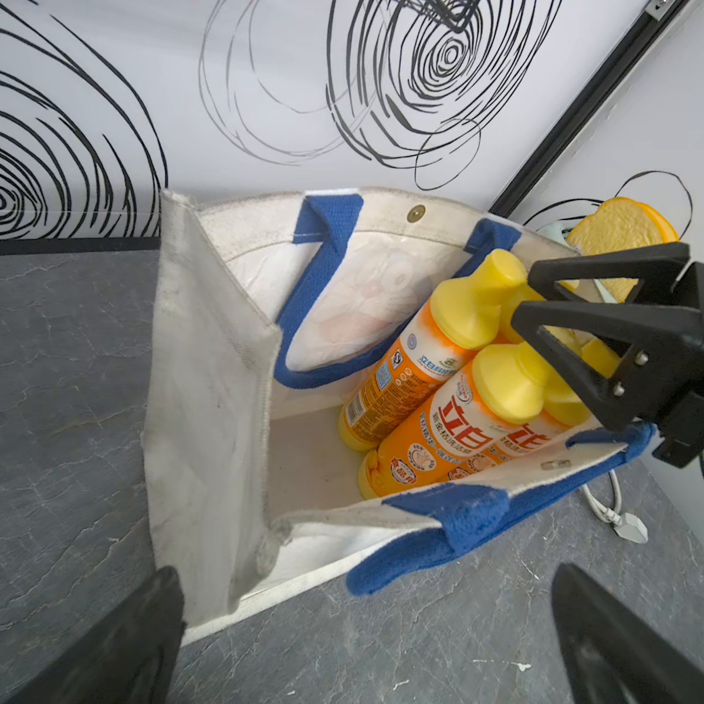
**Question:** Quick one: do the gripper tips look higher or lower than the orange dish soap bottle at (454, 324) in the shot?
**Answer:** In the shot, the gripper tips appear lower than the orange dish soap bottle at (454, 324).

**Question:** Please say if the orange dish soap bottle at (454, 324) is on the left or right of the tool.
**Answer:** It's right for the orange dish soap bottle at (454, 324).

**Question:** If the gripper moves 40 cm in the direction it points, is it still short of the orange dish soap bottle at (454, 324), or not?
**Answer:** No.

